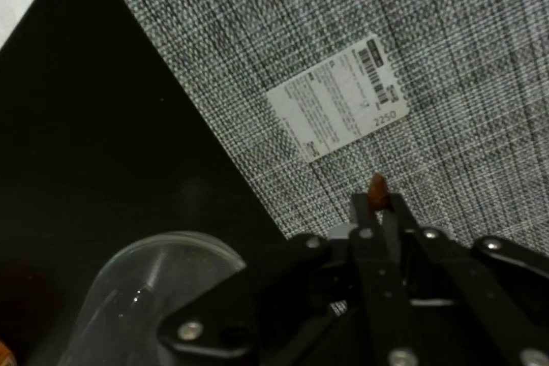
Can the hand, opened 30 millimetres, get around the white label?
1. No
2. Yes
1.
